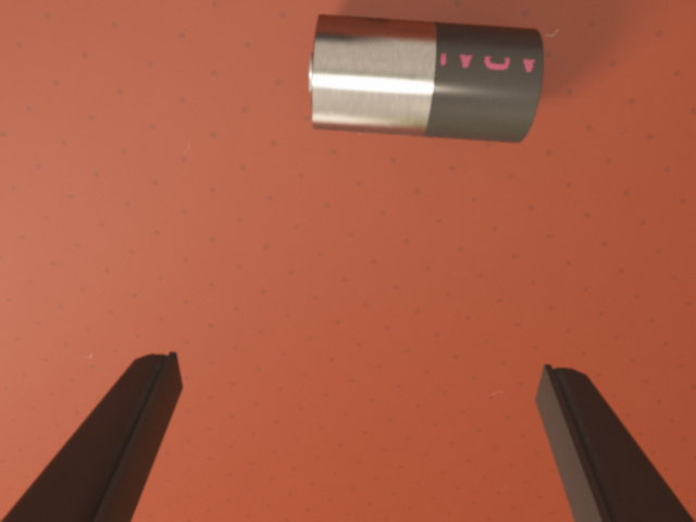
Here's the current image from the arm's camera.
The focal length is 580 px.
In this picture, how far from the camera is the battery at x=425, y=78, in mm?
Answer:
Depth: 124 mm.
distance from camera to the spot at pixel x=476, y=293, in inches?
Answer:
Roughly 7.2 in from the viewpoint.
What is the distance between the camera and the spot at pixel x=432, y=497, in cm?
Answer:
About 23.6 cm.
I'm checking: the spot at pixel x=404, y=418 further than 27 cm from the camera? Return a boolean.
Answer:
false
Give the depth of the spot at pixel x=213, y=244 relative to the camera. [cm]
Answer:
Somewhere near 17.7 cm.
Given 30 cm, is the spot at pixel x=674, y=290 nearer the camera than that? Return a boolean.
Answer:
true
